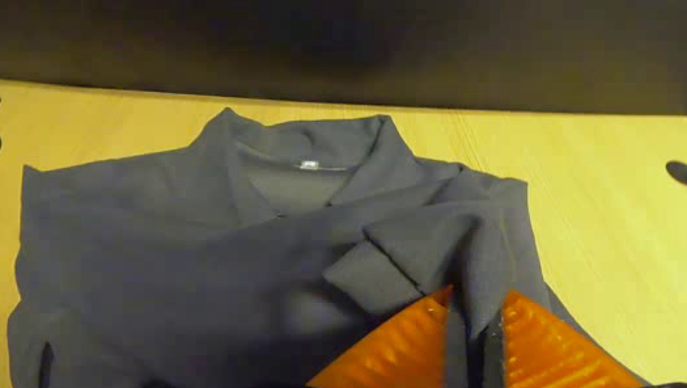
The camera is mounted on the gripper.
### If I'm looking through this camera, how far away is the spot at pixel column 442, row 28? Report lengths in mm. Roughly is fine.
325 millimetres.

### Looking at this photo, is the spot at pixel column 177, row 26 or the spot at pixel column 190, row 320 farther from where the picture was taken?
The spot at pixel column 177, row 26.

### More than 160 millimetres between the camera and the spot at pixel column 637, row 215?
Yes.

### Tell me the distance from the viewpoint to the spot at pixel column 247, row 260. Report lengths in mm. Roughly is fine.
310 millimetres.

